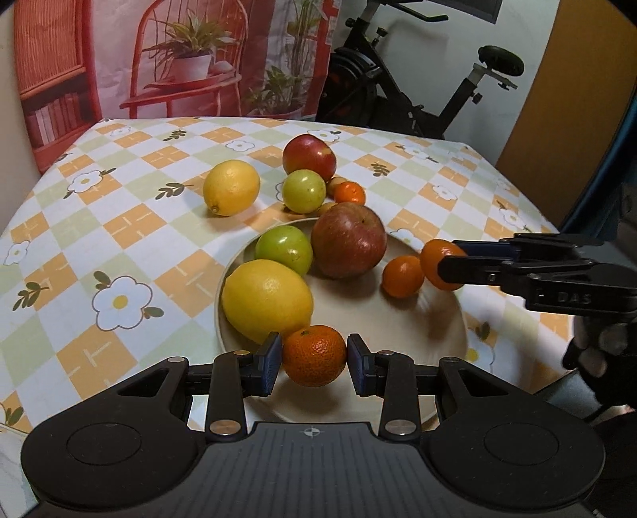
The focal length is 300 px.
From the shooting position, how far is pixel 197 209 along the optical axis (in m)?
0.298

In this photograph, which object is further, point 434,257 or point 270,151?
point 270,151

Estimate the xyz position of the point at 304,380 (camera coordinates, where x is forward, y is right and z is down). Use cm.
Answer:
(14.1, -0.4, 5.5)

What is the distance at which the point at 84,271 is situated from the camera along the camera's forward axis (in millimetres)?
217

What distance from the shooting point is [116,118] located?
0.615 meters

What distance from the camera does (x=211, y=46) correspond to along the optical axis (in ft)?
2.282

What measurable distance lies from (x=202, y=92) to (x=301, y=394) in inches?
37.96

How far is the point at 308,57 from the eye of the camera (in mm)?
1039

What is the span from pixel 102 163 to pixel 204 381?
1.348 feet

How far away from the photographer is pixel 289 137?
456 mm

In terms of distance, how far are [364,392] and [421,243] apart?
25.2cm

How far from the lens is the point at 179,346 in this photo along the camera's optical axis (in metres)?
0.196

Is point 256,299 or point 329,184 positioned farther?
point 329,184

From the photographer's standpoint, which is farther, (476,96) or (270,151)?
(476,96)

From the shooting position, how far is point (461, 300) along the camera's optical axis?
272mm

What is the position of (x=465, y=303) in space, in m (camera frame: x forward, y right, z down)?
(0.270, 0.153, 0.033)

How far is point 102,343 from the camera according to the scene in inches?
7.11

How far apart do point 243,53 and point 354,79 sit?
592mm

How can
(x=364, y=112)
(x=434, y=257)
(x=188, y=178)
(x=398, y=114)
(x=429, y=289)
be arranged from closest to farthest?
(x=434, y=257) < (x=429, y=289) < (x=188, y=178) < (x=398, y=114) < (x=364, y=112)

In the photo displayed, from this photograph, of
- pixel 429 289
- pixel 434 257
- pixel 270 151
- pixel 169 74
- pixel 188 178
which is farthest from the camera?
pixel 169 74

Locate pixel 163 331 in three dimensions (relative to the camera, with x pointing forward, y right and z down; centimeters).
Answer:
(20.1, -11.2, 4.7)

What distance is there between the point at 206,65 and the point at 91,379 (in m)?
0.940

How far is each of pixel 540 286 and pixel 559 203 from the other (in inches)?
36.09
